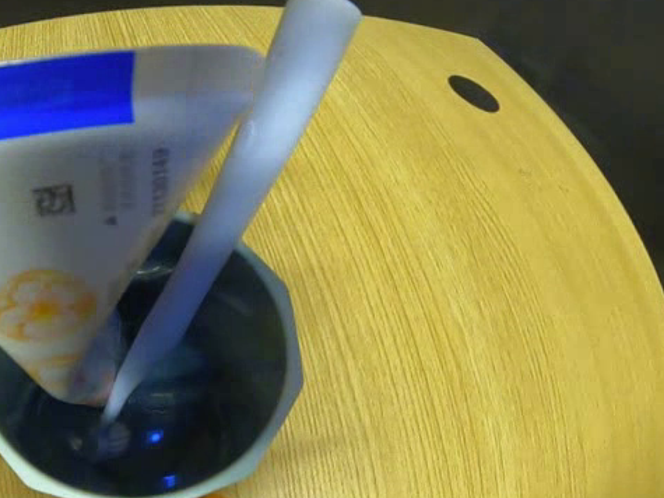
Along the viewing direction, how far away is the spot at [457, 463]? The depth is 9.6 inches.
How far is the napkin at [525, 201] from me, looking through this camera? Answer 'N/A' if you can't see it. N/A
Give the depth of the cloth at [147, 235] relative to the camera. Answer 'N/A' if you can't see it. N/A
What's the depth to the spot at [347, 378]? 9.5 inches from the camera.
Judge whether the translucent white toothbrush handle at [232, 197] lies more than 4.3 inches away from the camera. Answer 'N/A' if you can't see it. nope
